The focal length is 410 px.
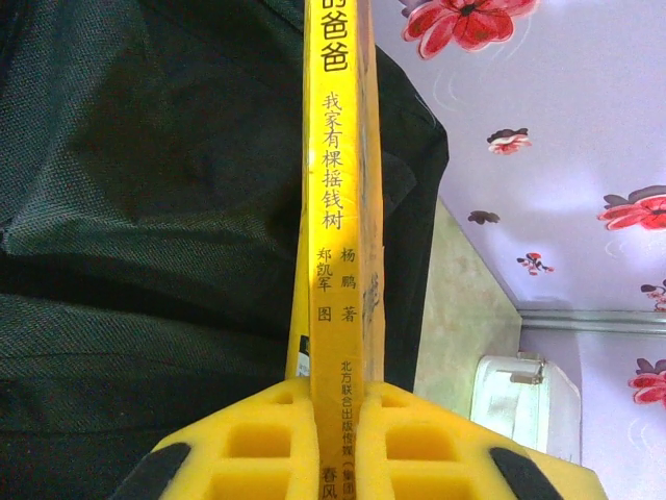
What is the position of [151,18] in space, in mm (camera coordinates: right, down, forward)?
(-75, -95, 167)

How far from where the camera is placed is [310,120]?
81 mm

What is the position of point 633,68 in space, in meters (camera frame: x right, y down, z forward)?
(0.254, -0.154, 0.343)

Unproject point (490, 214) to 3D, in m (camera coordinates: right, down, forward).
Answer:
(0.217, -0.049, 0.560)

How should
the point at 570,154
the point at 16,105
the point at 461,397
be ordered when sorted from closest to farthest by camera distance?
the point at 16,105
the point at 570,154
the point at 461,397

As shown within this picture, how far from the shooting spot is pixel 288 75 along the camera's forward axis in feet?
0.720

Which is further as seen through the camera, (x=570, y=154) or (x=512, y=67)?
(x=570, y=154)

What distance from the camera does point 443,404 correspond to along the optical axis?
0.492 meters

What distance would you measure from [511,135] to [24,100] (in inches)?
16.83

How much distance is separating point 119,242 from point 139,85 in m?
0.062

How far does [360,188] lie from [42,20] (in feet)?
0.479

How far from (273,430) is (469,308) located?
1.777 ft

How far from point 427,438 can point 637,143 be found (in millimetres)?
459

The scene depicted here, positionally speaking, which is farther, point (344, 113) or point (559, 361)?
point (559, 361)

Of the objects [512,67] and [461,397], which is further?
[461,397]

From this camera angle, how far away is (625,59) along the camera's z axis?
13.35 inches

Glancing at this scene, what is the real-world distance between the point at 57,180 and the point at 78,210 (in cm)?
1.2

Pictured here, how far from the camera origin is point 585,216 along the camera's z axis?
0.510 metres

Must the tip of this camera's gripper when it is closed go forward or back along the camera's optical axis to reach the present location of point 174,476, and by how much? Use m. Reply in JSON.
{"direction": "back", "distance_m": 0.038}

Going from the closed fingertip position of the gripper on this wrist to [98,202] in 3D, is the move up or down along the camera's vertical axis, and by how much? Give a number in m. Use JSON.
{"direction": "up", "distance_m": 0.046}

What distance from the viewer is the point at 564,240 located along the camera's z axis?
562mm

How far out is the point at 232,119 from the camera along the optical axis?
0.196 m

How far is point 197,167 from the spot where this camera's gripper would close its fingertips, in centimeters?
12.4

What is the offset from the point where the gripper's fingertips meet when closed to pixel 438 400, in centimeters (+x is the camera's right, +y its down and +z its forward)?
(12.4, 14.9, 38.9)

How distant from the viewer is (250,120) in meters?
0.202

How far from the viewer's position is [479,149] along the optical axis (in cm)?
46.8

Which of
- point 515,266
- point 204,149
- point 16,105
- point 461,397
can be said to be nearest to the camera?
point 16,105
